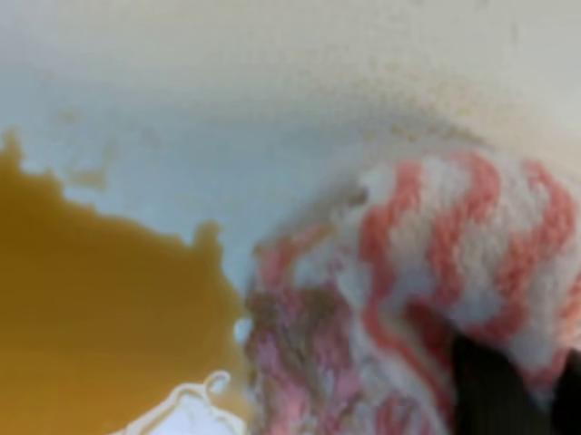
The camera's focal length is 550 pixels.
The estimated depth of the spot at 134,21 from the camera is 106 millimetres.
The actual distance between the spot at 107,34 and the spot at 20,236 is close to 45 millimetres.
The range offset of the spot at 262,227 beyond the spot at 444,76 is 21 millimetres.
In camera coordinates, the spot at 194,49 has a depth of 110 millimetres.
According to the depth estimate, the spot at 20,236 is 115 millimetres from the camera.
